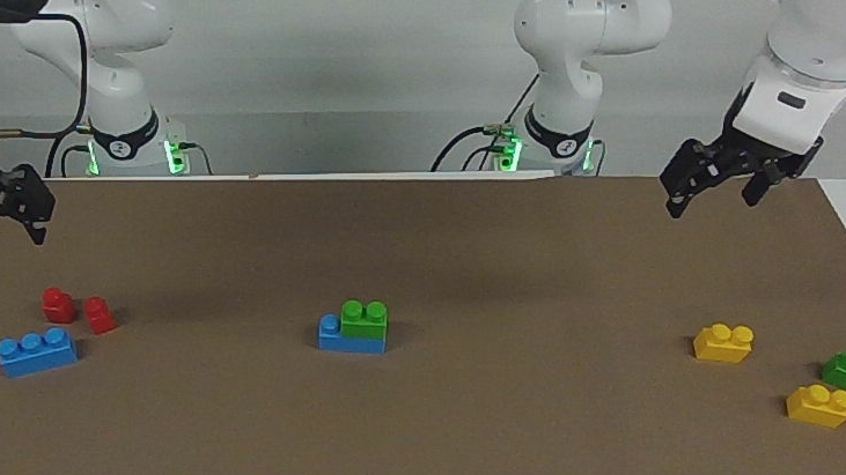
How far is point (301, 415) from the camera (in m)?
0.972
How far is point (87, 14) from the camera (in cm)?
108.3
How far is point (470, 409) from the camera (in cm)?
98.8
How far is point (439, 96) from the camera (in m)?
1.885
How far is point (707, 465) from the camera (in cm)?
94.2
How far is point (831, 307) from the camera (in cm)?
110.4
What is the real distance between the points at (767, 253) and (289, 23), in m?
1.144
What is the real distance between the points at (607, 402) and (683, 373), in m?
0.128
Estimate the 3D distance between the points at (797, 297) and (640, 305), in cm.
25.5
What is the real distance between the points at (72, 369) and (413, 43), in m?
1.189
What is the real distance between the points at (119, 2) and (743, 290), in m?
1.058
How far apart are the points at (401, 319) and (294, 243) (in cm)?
22.7
